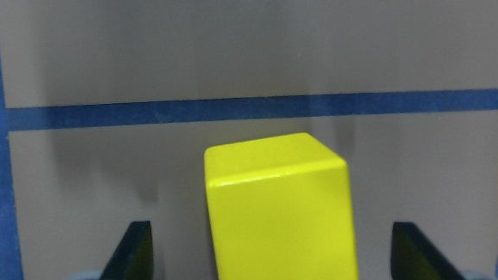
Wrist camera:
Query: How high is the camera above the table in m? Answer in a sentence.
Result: It's 0.176 m up.
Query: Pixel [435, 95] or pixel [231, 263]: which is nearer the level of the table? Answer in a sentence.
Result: It's pixel [435, 95].
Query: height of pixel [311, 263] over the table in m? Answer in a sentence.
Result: Its height is 0.049 m.
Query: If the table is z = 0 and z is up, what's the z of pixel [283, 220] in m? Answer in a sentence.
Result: Its height is 0.049 m.
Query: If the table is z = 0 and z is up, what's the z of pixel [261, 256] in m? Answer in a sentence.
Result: It's 0.049 m up.
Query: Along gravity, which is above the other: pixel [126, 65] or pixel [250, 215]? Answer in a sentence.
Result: Pixel [250, 215] is higher.
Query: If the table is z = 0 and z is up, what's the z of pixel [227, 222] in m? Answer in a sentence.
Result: Its height is 0.048 m.
